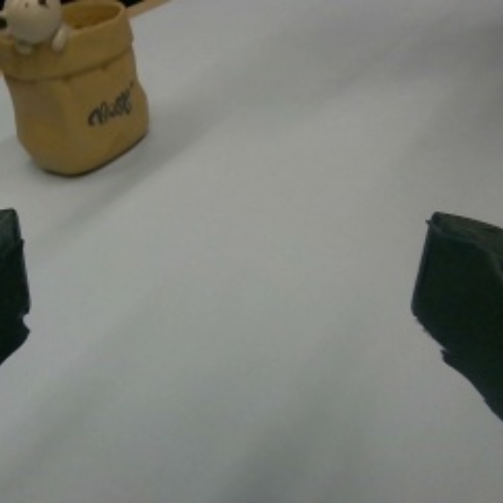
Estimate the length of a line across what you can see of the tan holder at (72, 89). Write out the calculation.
True span: about 7.1 cm
Edge pixels: (11, 94), (134, 68)
Span in the image = sqrt((134 - 11)^2 + (94 - 68)^2) = 126 px
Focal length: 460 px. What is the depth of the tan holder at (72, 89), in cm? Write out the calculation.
Depth = focal length * true span / span in the image = 460 * 7.1 / 126 = 25.9 cm
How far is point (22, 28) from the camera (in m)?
0.214
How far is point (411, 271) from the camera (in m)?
0.190
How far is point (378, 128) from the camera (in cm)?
27.5
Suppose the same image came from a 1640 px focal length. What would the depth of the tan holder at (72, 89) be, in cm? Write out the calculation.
Depth = focal length * true span / span in the image = 1640 * 7.1 / 126 = 92.4 cm
